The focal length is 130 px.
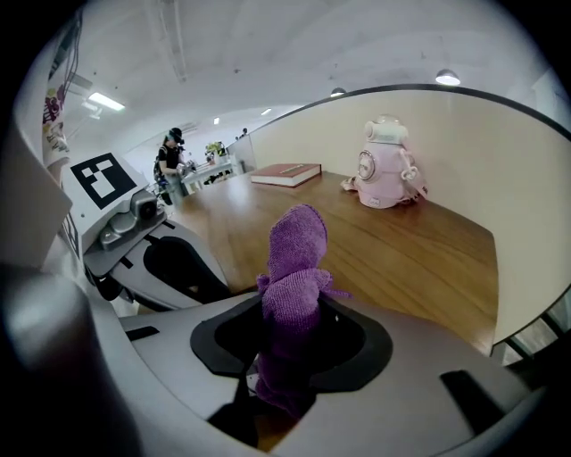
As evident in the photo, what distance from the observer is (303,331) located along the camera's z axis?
0.075 meters

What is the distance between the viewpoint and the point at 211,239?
9.62 inches

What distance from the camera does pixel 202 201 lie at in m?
0.472

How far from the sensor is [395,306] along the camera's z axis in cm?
10.1

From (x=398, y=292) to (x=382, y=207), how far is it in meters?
0.180

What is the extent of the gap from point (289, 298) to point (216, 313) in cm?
4.4

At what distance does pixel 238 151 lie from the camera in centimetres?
158.9

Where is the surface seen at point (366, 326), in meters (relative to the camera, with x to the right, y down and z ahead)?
(0.039, 0.052, 0.055)

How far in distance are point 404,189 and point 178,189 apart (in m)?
2.116

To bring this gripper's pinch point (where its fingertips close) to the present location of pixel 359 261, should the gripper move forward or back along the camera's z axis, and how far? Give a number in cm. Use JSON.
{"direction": "forward", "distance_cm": 4.8}

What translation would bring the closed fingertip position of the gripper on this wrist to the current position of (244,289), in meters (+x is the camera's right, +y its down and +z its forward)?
(-0.050, 0.023, 0.040)

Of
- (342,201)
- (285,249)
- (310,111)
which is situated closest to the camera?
(285,249)

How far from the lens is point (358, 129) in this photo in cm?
31.5

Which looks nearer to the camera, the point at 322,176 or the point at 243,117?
the point at 322,176

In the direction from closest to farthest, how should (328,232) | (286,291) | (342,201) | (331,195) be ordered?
(286,291) < (328,232) < (342,201) < (331,195)

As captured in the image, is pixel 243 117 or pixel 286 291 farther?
pixel 243 117

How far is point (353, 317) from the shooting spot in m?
0.063

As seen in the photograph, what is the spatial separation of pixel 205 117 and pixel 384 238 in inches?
223.85

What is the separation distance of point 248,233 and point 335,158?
0.394m

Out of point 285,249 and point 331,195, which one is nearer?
point 285,249

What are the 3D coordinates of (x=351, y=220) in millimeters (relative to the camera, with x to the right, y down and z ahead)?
(105, -9, 224)

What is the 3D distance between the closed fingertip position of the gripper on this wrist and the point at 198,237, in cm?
12.3

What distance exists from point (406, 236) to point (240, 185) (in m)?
0.581

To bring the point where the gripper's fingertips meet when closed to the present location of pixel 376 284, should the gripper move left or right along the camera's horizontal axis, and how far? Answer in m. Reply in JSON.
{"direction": "right", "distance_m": 0.100}

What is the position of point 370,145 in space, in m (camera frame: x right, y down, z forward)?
(0.144, -0.149, 0.204)

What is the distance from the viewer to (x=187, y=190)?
4.563ft

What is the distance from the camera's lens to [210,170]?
4.607ft
